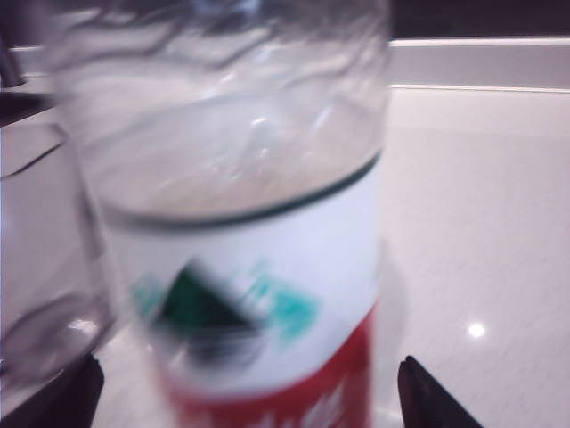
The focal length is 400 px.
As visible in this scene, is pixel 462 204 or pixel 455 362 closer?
pixel 455 362

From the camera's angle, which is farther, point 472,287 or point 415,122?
point 415,122

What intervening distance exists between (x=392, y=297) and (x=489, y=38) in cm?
40.6

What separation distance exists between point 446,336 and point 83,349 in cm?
18.4

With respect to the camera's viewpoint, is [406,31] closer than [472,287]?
No

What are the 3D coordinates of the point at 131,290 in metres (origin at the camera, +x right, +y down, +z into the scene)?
(-0.095, 0.046, 0.243)

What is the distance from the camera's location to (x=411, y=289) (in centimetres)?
23.0

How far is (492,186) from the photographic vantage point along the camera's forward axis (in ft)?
1.05

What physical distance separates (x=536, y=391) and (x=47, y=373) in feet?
0.74

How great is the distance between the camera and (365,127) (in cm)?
44.4

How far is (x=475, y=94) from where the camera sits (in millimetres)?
506

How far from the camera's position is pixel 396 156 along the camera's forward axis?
14.91 inches

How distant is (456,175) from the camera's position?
340 mm

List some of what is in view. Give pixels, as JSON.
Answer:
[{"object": "mineral water bottle", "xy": [259, 294]}]

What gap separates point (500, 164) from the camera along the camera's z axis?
1.147ft

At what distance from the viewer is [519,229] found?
0.886 ft

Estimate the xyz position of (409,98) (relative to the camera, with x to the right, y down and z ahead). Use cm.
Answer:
(15.1, -14.5, 51.6)
